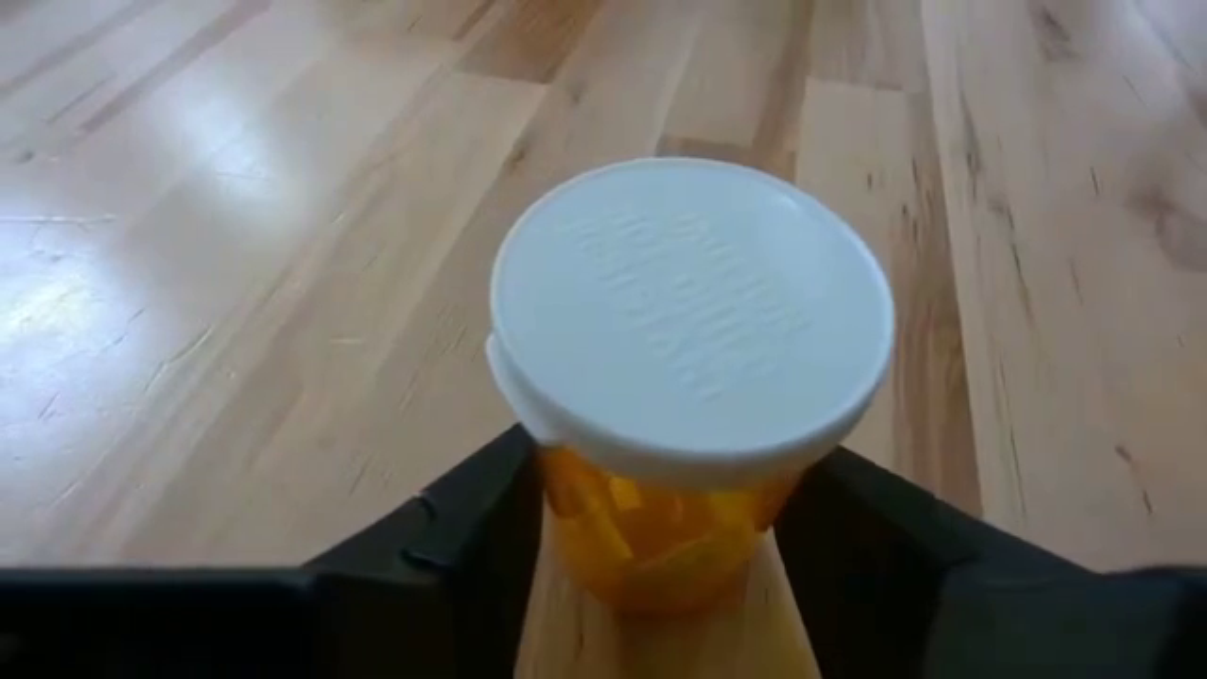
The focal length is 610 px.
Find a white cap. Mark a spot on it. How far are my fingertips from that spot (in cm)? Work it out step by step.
Where the fingertips would meet: pixel (664, 451), depth ~ 11.0 cm
White cap: pixel (689, 346), depth ~ 6.4 cm
Ahead = object depth - fingertip depth = 6.4 - 11.0 = -4.6 cm
Right of the fingertips ~ -0.2 cm
Down from the fingertips ~ -1.9 cm
Straight-line distance = sqrt(ahead**2 + right**2 + down**2) = sqrt((-4.6)**2 + (-0.2)**2 + (-1.9)**2) = 5.0 cm
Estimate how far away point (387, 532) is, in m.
0.065
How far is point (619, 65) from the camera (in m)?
0.223
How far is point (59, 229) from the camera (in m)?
0.165
